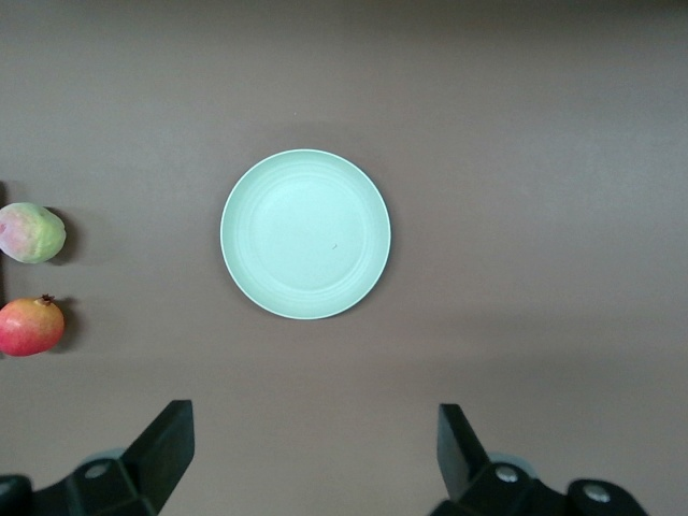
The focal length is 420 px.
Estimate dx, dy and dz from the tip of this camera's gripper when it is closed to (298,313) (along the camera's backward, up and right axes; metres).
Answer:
(-0.401, -0.013, -0.055)

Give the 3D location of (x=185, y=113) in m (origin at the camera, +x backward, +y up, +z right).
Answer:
(-0.565, 0.200, -0.220)

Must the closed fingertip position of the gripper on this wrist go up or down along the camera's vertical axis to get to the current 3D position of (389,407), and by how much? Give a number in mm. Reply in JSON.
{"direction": "down", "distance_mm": 147}

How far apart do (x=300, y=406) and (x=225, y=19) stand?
538 mm

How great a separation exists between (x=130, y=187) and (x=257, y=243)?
0.194m

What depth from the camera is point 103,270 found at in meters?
0.578

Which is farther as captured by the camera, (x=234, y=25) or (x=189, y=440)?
(x=234, y=25)

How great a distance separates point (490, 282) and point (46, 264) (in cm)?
61.9

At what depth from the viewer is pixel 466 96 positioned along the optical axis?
0.558 metres

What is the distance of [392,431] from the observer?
57.9 centimetres

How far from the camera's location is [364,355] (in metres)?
0.576

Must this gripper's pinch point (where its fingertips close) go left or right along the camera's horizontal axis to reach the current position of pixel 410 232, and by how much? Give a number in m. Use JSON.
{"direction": "right", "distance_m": 0.097}

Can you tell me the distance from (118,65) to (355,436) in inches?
23.86

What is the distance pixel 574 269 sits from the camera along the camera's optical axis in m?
0.568

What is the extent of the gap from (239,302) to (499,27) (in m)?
0.513

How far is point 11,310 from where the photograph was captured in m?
0.508

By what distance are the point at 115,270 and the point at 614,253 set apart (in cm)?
69.2

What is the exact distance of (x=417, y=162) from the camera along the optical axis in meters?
0.564

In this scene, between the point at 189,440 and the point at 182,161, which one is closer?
the point at 189,440

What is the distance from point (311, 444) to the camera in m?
0.582

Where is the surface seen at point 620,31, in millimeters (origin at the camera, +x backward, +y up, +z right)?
(-551, 305, 366)

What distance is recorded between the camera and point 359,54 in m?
0.557

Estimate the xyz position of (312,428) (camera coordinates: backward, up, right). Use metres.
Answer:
(-0.581, -0.236, -0.048)

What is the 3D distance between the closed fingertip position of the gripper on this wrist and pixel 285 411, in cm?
45.0
